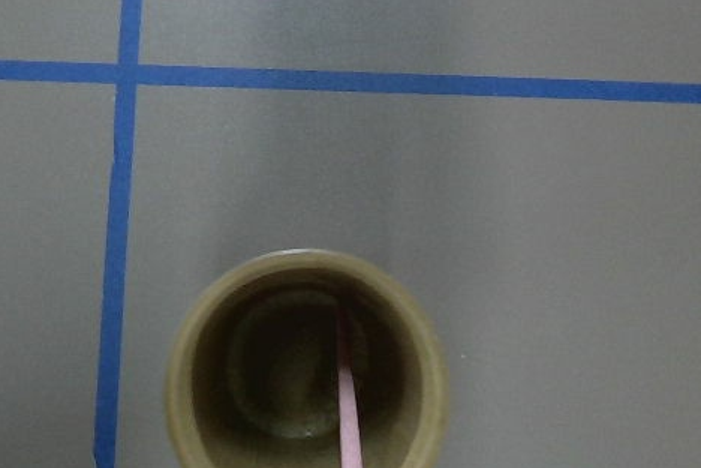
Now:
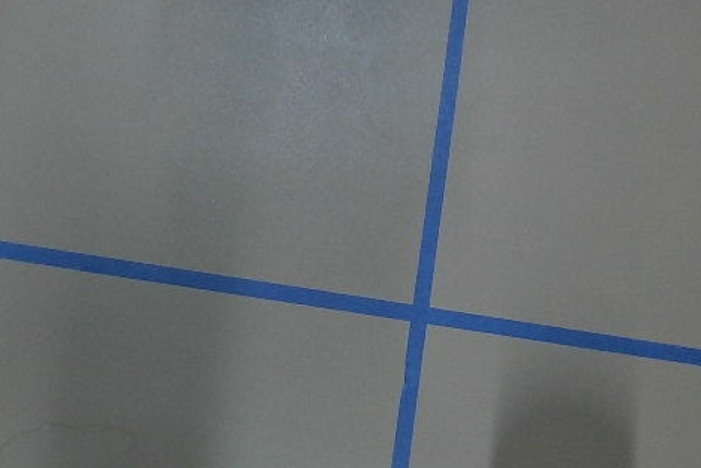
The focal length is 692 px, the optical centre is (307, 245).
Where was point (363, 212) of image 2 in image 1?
out of view
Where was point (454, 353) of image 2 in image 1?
[173, 115]
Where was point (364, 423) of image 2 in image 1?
[69, 209]
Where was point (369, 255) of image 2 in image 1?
[60, 14]
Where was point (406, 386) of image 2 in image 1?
[117, 160]
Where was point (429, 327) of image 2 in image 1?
[140, 89]
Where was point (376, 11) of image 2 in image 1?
out of view
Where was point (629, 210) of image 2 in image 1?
out of view
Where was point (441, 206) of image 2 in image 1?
out of view
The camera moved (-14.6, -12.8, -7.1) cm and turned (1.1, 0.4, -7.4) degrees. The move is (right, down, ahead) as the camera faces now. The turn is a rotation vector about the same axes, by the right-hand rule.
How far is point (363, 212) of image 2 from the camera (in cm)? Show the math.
Same point in image 1: out of view, so can't triangulate
Estimated depth ≈ 41.7 cm
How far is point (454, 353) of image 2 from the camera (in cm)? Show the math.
Same point in image 1: (173, 115)
Lens distortion: small
With the camera's turn undone = (173, 115) rotated by (-1.1, -0.4, 7.4) degrees = (185, 112)
Disparity in x = 185 - 454 = -269 px
Pixels from centre = 185 - 307 = -122 px
Depth = (focal length × move right - pixels from centre × move ahead) / disparity = (692 × (-14.6) - (-122) × (-7.1)) / (-269) = (-10103.2 - 866.2) / (-269) = -10969.4 / (-269) = 40.8 cm
